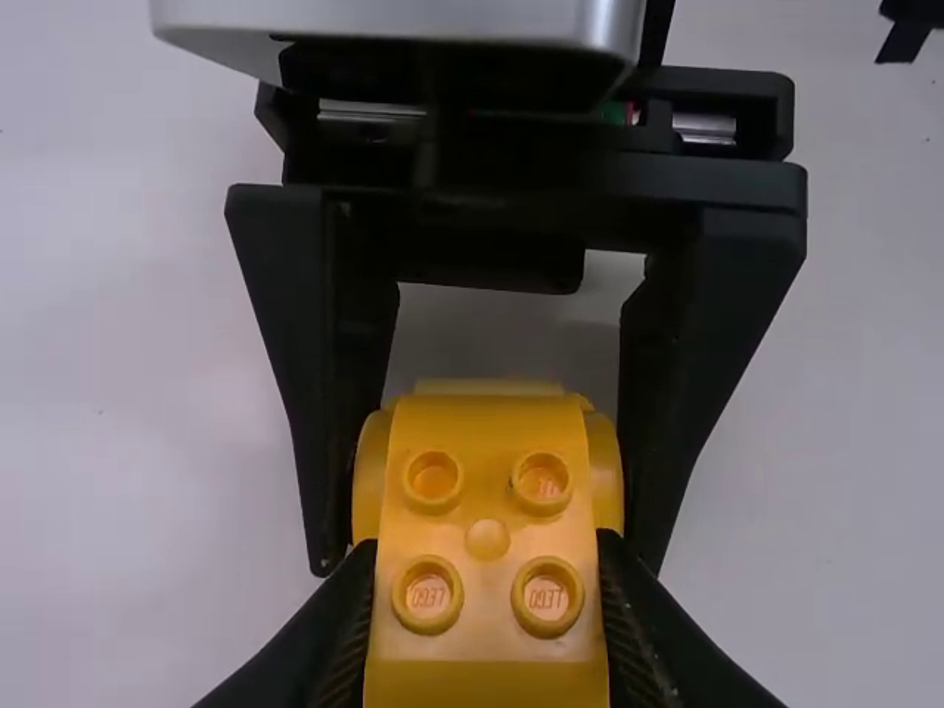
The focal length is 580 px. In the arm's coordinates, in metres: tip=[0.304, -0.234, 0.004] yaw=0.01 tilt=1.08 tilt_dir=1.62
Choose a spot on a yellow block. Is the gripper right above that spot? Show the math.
Yellow block: pixel (487, 490)
Going straight down, the gripper lands at: (487, 568)
Offset right in the picture: about 0.001 m
Offset up in the picture: about 0.008 m
Picture right, in the arm's axes = (cos(yaw), sin(yaw)) = (cos(0.01), sin(0.01)) = (1.000, 0.010)
Picture up, in the arm's axes = (-sin(yaw), cos(yaw)) = (-0.010, 1.000)
Move = offset right * picture right + offset up * picture up = 0.001 * (1.000, 0.010) + 0.008 * (-0.010, 1.000) = (0.001, 0.008) m
Goal = tip + move = (0.304, -0.234) + (0.001, 0.008) = (0.305, -0.226) m
Distance to move = sqrt(0.001^2 + 0.008^2) = 0.008 m
Lined up (within 0.02 m)? 0.008 < 0.02, so yes
